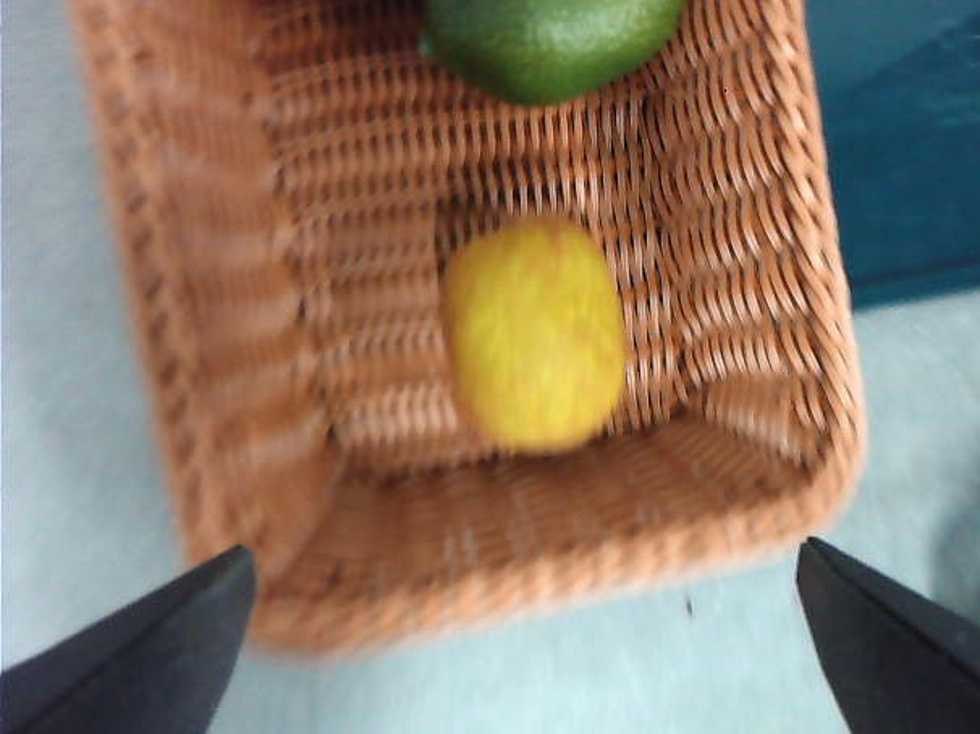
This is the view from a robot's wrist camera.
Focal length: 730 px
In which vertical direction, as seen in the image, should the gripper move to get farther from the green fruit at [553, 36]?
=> Down.
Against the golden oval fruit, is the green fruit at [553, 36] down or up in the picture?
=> Up.
